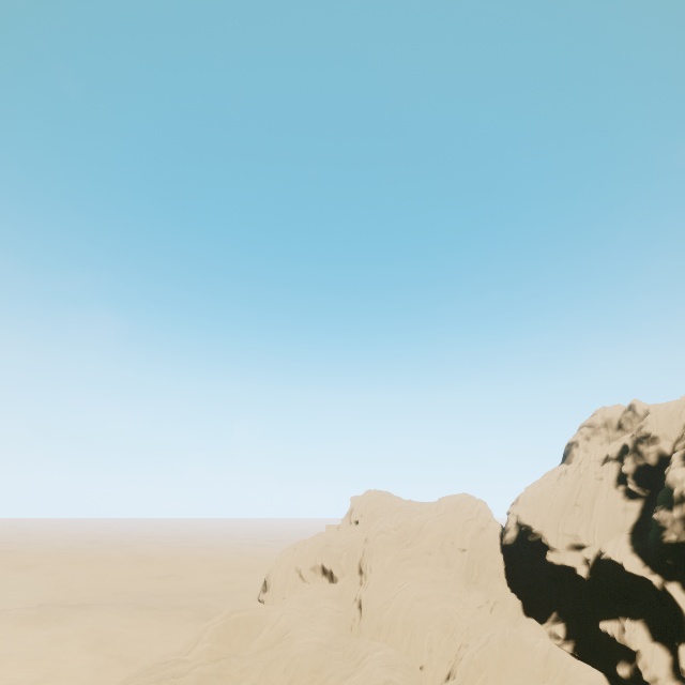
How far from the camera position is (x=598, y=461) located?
46562 mm

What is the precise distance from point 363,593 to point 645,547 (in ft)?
105

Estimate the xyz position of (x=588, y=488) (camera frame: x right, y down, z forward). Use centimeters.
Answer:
(3200, 1904, 4462)

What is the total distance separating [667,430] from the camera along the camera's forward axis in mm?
38062

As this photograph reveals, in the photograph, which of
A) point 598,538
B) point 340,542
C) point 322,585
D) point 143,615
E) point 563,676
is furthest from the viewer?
point 143,615

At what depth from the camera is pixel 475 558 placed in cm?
4931

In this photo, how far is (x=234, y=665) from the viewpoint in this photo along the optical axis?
3362 cm

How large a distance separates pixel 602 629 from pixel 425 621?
695 inches

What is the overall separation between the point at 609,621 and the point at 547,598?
1005cm

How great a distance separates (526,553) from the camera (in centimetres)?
4747

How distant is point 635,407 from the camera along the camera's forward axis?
46.5 meters

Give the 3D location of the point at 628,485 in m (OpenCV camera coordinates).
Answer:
(33.72, 16.83, 40.34)

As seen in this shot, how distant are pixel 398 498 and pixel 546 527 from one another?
96.7 ft

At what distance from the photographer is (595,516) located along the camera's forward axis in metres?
41.3

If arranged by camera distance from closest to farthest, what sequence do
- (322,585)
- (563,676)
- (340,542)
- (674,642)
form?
(674,642) < (563,676) < (322,585) < (340,542)

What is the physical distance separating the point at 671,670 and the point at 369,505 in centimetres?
4300

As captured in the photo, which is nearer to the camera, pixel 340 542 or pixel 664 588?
pixel 664 588

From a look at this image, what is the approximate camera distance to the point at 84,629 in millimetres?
56156

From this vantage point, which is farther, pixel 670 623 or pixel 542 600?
pixel 542 600

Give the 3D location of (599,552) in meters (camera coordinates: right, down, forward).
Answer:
(28.25, 23.08, 37.59)

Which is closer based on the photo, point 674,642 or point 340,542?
point 674,642

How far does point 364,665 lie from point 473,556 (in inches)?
917

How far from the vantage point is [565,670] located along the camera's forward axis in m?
33.7
